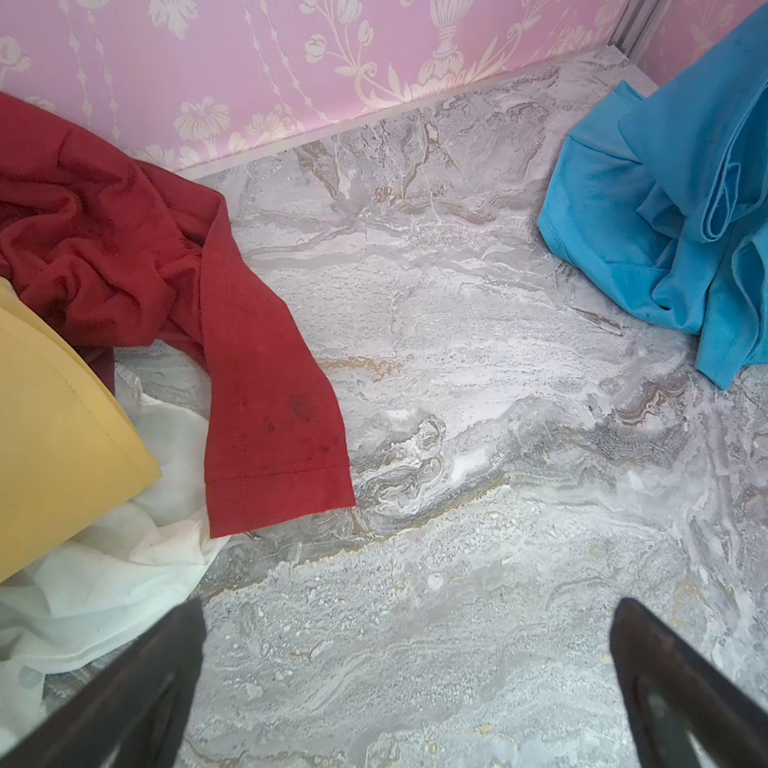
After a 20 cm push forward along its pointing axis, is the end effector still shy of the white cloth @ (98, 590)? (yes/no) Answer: no
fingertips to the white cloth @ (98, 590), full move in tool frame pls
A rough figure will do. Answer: left 17 cm, down 12 cm and forward 11 cm
